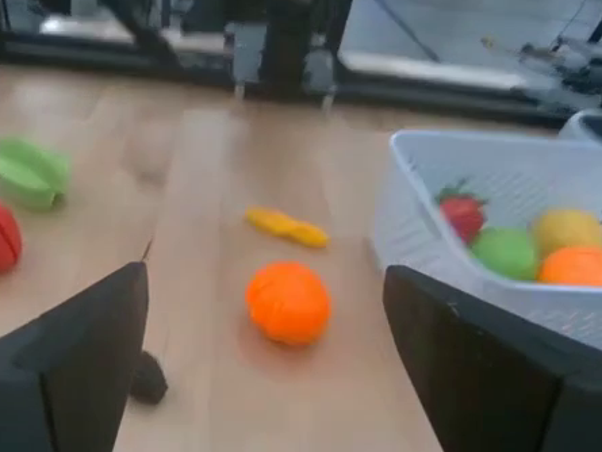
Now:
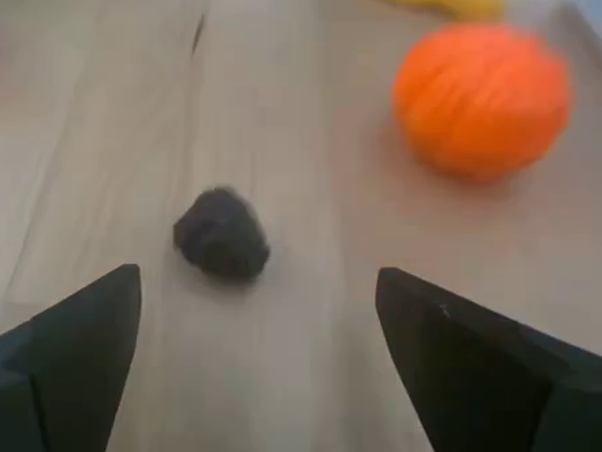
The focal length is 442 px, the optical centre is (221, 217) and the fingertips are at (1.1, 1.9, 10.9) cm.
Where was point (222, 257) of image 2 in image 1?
[141, 389]
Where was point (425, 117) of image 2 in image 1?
[257, 312]
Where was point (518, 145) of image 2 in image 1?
[303, 329]
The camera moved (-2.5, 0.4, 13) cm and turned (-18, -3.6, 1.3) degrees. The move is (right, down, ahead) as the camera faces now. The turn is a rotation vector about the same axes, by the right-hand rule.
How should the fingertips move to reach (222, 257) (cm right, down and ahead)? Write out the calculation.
Match in image 1: (141, 389)
Lens distortion: small
Corrected for the turn = (141, 389) rotated by (18, 3.6, -1.3) degrees = (176, 243)
Disparity in x = 176 - 222 = -46 px
Pixels from centre = 176 - 221 = -45 px
Depth = (focal length * move right - pixels from centre * move ahead) / disparity = (442 * (-2.5) - (-45) * 13) / (-46) = (-1105 - (-585)) / (-46) = -520 / (-46) = 11.3 cm
Right of the camera = (x - centre x) * depth / focal length = (222 - 221) * 11.3 / 442 = 0.0 cm
Down from the camera = (y - centre y) * depth / focal length = (257 - 217) * 11.3 / 442 = 1.0 cm
Offset = (right, down, depth) - fingertips = (0.0, 1.0, 11.3) - (1.1, 1.9, 10.9) = (-1.1, -0.9, 0.4) cm
Would the fingertips close on that exact spot? maybe
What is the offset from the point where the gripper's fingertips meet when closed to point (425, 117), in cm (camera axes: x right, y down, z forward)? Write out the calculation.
Match in image 1: (257, 312)
Lens distortion: small
Corrected for the turn = (257, 312) rotated by (18, 3.6, -1.3) degrees = (285, 171)
Disparity in x = 285 - 425 = -140 px
Pixels from centre = 285 - 221 = 64 px
Depth = (focal length * move right - pixels from centre * move ahead) / disparity = (442 * (-2.5) - 64 * 13) / (-140) = (-1105 - 832) / (-140) = -1937 / (-140) = 13.8 cm
Right of the camera = (x - centre x) * depth / focal length = (425 - 221) * 13.8 / 442 = 6.4 cm
Down from the camera = (y - centre y) * depth / focal length = (117 - 217) * 13.8 / 442 = -3.1 cm
Offset = (right, down, depth) - fingertips = (6.4, -3.1, 13.8) - (1.1, 1.9, 10.9) = (5.3, -5.0, 2.9) cm
Would the fingertips close on that exact spot? no
